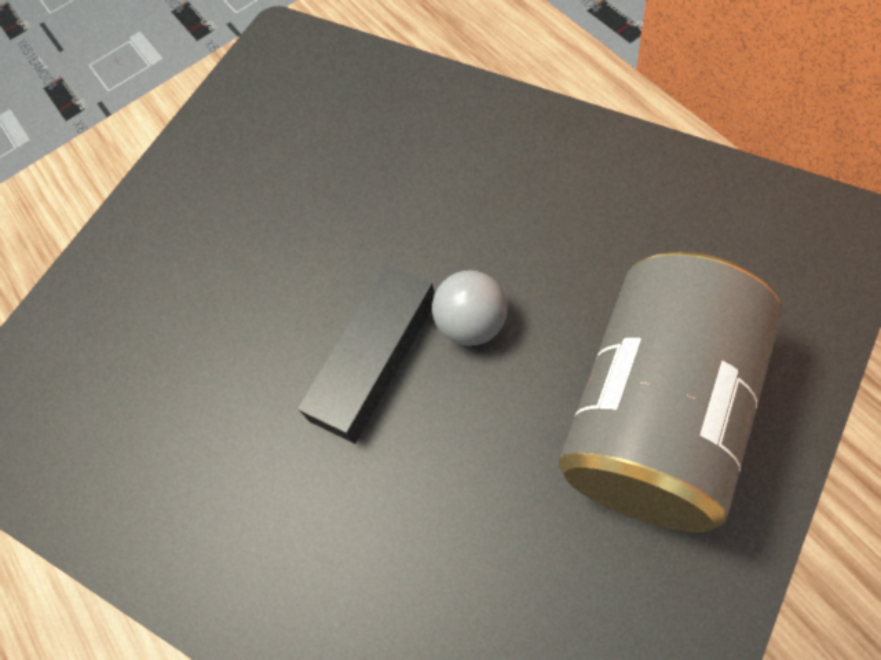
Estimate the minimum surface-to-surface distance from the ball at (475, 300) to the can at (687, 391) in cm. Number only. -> 5
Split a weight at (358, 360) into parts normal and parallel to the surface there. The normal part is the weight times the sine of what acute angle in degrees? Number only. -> 90
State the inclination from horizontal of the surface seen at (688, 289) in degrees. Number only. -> 11
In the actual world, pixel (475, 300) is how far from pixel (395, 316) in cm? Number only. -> 5
